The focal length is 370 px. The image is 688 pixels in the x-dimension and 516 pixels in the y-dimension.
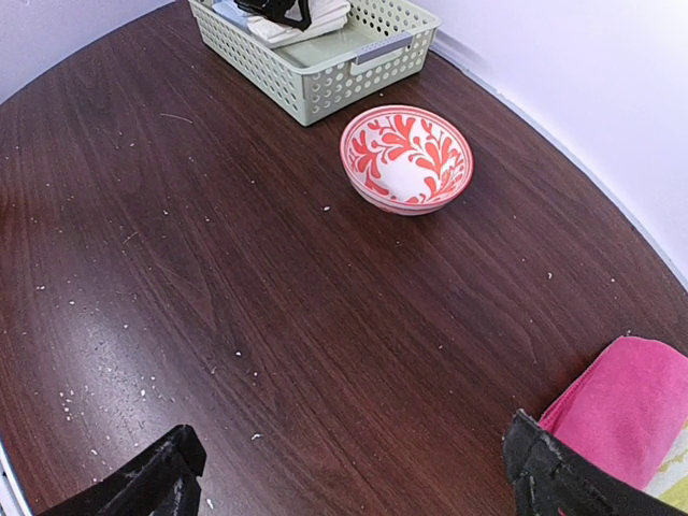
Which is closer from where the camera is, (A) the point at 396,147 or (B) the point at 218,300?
(B) the point at 218,300

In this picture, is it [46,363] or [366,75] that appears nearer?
[46,363]

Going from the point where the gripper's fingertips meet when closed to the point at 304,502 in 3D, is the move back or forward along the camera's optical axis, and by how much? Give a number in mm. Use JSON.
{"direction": "forward", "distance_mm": 133}

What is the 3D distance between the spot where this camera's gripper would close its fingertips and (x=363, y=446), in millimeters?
178

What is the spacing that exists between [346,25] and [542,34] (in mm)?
284

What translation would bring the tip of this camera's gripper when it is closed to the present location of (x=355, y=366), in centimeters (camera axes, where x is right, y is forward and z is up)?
(0.3, 18.2, -3.1)

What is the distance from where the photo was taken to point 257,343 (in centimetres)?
27.8

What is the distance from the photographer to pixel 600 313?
0.992 ft

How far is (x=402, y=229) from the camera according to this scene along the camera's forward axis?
0.329 meters

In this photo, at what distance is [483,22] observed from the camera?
0.398m

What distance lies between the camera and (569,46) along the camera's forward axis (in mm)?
325

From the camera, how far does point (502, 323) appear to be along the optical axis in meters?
0.295

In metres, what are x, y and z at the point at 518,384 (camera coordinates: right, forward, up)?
(0.142, 0.271, -0.108)

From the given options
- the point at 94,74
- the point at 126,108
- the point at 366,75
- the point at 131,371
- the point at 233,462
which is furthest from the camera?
the point at 94,74

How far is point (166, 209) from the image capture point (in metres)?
0.327

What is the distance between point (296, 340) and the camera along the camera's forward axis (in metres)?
0.281

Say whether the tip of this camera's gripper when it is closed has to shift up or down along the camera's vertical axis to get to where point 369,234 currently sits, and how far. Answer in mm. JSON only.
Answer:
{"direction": "up", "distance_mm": 73}

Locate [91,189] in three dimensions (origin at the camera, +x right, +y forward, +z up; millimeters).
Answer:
(-289, 335, 74)

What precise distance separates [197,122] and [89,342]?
26.7 cm

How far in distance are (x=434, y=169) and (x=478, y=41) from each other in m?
0.254

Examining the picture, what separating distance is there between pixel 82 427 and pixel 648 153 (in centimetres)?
64.5

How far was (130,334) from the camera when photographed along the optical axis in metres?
0.272

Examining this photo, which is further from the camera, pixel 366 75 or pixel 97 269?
pixel 366 75

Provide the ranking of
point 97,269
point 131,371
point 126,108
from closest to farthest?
point 131,371, point 97,269, point 126,108

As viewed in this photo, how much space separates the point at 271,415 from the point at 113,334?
0.520ft

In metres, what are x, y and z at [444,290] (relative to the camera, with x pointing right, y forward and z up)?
(0.082, 0.305, -0.030)

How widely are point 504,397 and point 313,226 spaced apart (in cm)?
22.2
